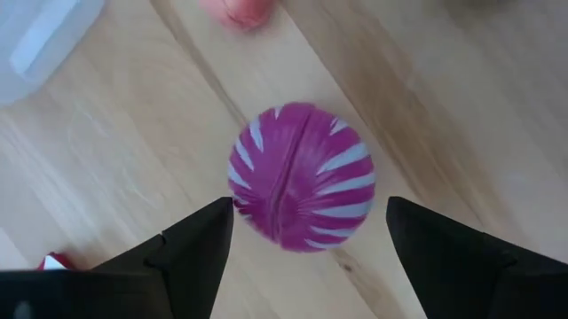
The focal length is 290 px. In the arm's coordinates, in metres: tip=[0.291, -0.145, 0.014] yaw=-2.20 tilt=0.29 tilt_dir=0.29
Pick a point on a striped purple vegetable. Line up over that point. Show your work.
Striped purple vegetable: at (303, 174)
Going straight down, the gripper lands at: (313, 212)
Error right in the image ~ 0.000 m
Error up in the image ~ 0.019 m
Image right, in the arm's axes = (cos(yaw), sin(yaw)) = (cos(-2.20), sin(-2.20)) = (-0.589, -0.808)
Image up, in the arm's axes = (-sin(yaw), cos(yaw)) = (0.808, -0.589)
Move = error right * image right + error up * image up = 0.000 * (-0.589, -0.808) + 0.019 * (0.808, -0.589) = (0.015, -0.011) m
Goal = tip + move = (0.291, -0.145) + (0.015, -0.011) = (0.306, -0.156) m
Distance to move = sqrt(0.015**2 + (-0.011)**2) = 0.019 m
Already lined up (within 0.02 m)? 0.019 < 0.02, so yes
